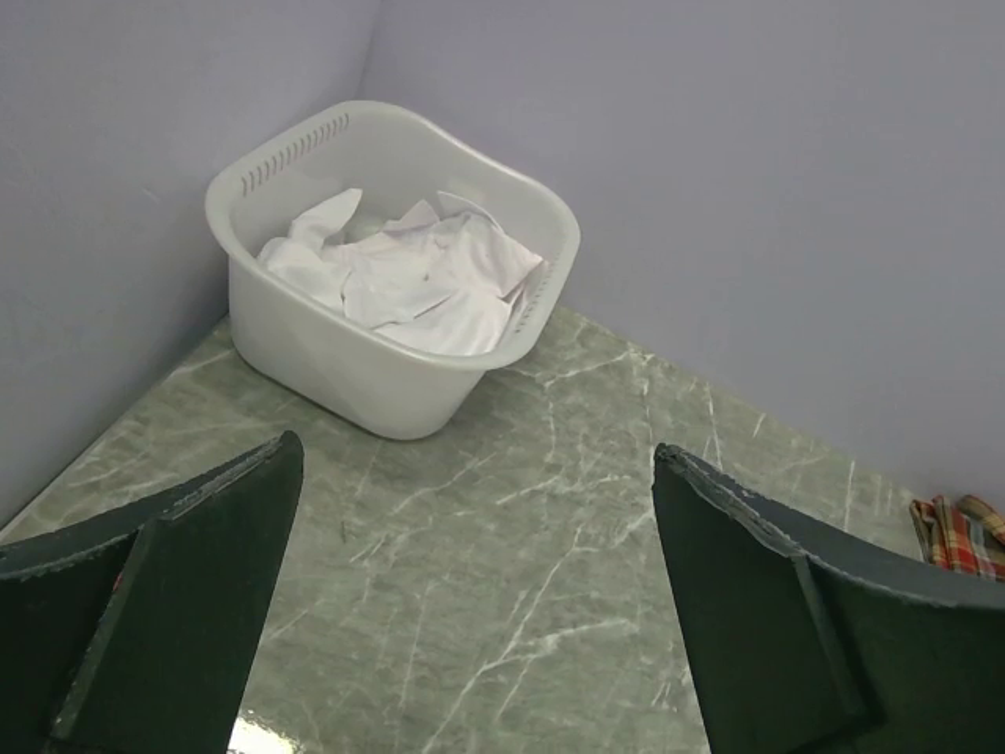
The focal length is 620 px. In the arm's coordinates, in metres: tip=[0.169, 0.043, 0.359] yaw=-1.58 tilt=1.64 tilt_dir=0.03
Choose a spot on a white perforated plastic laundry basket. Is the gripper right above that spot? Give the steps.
White perforated plastic laundry basket: pixel (399, 391)
Where the gripper would land: below the image
Offset right in the image ≈ 0.025 m
Offset up in the image ≈ 0.254 m
Image right, in the arm's axes = (cos(yaw), sin(yaw)) = (cos(-1.58), sin(-1.58)) = (-0.009, -1.000)
Image up, in the arm's axes = (-sin(yaw), cos(yaw)) = (1.000, -0.009)
Move = offset right · image right + offset up · image up = 0.025 · (-0.009, -1.000) + 0.254 · (1.000, -0.009) = (0.254, -0.027) m
New position = tip + move = (0.169, 0.043) + (0.254, -0.027) = (0.423, 0.016) m
Distance to move = √(0.254² + (-0.027)²) = 0.255 m
Lined up (within 0.02 m)? 0.255 ≥ 0.02, so no
